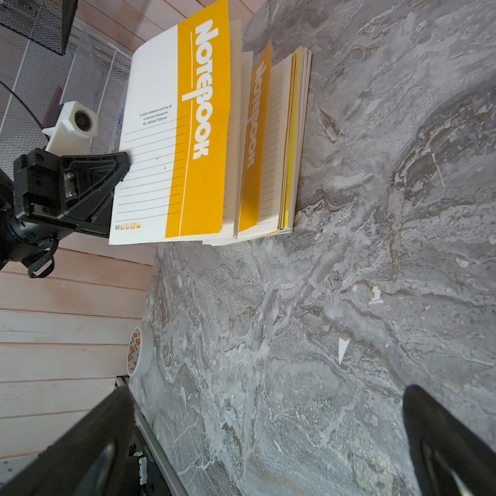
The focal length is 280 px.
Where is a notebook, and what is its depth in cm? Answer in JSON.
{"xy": [212, 129], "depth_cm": 23.8}
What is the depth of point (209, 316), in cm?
41.1
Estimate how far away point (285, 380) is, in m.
0.268
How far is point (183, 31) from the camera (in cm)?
27.4
